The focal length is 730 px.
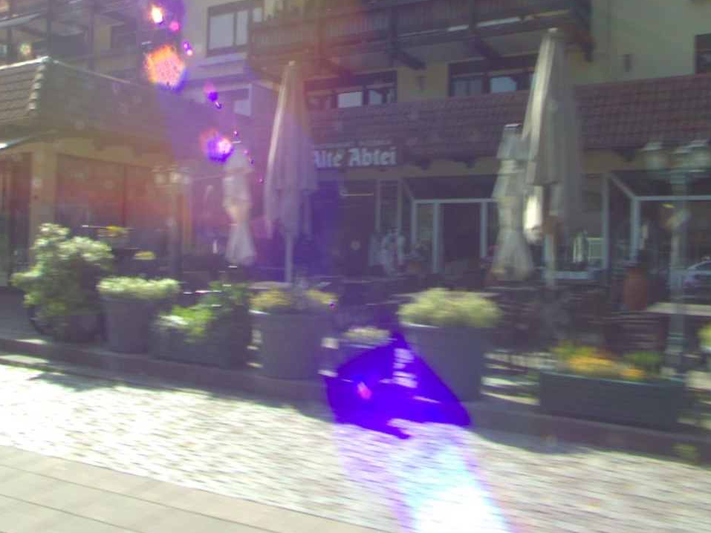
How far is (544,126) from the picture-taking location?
10.1m

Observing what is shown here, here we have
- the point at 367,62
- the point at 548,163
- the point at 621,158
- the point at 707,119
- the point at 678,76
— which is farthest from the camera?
the point at 367,62

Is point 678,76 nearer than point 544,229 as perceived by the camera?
No

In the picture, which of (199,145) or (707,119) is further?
(199,145)

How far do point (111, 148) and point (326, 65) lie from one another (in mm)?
6580

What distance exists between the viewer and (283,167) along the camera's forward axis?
12035 mm

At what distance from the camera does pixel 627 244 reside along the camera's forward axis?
1628 centimetres

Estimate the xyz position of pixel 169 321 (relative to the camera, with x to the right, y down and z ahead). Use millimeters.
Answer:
(-1977, 562, 7611)

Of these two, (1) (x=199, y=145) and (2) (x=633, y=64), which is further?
(2) (x=633, y=64)

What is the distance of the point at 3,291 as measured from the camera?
1399 centimetres

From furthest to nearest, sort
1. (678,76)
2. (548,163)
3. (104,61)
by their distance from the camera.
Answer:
(104,61), (678,76), (548,163)

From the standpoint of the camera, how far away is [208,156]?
621 inches

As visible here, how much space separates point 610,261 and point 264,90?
1031cm

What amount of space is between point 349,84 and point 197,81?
221 inches

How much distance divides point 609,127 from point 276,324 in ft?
32.9

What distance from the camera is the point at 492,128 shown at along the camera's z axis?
1571 centimetres

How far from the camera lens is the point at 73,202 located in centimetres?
1473

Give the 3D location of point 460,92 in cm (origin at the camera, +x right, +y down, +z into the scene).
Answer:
(272, -441, 1932)

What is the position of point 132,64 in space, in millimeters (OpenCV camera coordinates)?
(-7045, -6127, 22135)

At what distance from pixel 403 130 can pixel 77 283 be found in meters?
9.79

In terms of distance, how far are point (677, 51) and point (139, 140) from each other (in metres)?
12.1

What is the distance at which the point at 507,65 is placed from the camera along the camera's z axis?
1873cm

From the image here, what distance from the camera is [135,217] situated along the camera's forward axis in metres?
16.4
